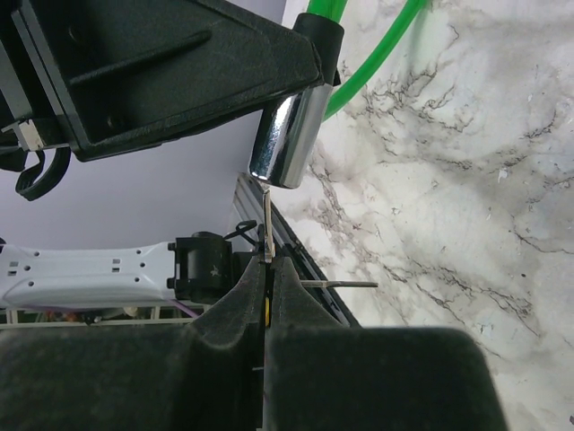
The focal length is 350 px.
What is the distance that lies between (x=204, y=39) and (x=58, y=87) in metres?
0.049

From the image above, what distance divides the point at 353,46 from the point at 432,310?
278 mm

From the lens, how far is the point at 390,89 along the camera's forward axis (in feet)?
1.024

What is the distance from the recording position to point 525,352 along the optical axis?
19.2 cm

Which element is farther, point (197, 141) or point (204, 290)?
point (197, 141)

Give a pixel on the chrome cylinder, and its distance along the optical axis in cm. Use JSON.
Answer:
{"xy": [285, 143], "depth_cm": 12.0}

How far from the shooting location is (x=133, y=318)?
2384 millimetres

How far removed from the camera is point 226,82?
0.113 metres

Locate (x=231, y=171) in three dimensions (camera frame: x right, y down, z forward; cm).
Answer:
(-12.0, -9.7, 73.1)

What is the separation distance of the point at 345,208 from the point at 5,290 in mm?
374

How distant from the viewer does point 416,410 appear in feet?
0.094

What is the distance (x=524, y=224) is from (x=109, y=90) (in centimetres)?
21.5

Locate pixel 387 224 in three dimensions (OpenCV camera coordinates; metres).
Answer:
(0.085, 0.005, 0.306)

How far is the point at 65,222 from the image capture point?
0.664 m

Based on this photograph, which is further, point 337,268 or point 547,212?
point 337,268

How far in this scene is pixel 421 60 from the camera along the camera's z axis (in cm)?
27.8

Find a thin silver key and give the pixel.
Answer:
(268, 225)

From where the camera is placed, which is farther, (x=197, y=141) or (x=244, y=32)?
(x=197, y=141)

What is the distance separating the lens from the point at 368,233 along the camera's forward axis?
12.98 inches
